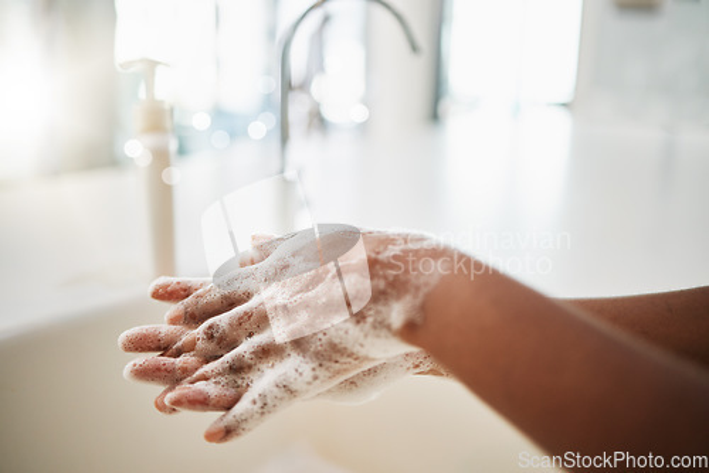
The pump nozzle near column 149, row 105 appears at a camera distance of 64.1 centimetres.
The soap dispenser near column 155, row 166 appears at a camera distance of 66.6 centimetres.
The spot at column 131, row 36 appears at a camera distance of 62.5 centimetres.
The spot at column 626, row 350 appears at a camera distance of 40.3 centimetres.
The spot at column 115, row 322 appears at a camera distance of 67.4 centimetres.
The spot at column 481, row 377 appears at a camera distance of 42.1 centimetres.
